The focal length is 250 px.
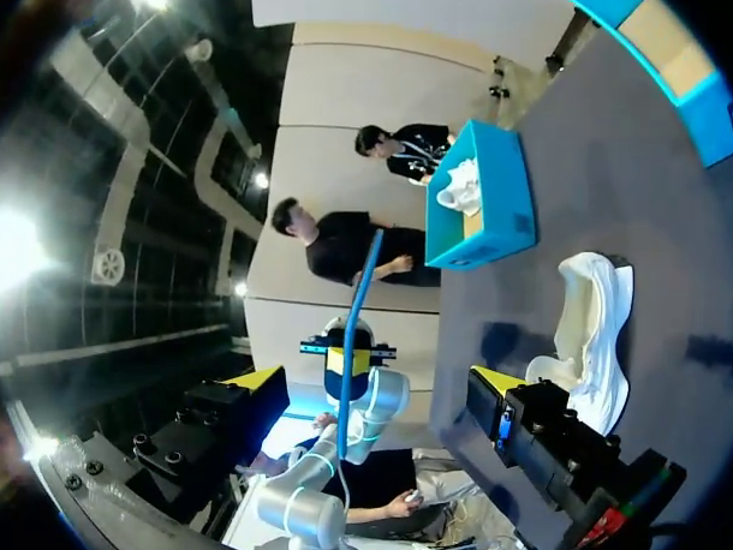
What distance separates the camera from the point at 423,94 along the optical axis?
171.6 centimetres

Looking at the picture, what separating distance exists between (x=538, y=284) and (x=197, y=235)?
16.820 ft

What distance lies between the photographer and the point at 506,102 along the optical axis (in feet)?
5.145

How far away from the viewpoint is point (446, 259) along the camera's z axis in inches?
26.97

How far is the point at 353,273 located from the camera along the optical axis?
159.9 centimetres

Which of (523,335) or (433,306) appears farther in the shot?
(433,306)

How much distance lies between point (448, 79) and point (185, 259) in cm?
477.2

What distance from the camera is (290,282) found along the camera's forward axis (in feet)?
5.732

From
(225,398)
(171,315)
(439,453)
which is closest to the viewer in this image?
(225,398)

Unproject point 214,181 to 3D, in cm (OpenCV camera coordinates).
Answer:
(-287.8, -175.2, 392.1)

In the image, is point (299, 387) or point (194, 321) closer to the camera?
point (299, 387)

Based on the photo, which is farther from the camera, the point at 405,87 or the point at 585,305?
the point at 405,87

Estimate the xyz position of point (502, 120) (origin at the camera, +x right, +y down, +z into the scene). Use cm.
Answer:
(116.9, -136.1, 167.2)

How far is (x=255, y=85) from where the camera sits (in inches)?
131.21

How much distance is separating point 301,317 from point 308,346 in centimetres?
145.3

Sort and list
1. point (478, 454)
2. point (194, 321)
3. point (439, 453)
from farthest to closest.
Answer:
point (194, 321)
point (439, 453)
point (478, 454)

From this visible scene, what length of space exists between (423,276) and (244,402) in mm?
1739

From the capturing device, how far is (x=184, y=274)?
380.4cm

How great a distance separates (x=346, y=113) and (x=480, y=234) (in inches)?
74.26

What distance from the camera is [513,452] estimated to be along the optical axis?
59 mm

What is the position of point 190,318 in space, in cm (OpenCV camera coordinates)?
(-344.4, 83.4, 402.1)

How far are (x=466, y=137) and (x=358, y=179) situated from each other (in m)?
1.516

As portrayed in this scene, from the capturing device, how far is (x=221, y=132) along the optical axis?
11.632 ft
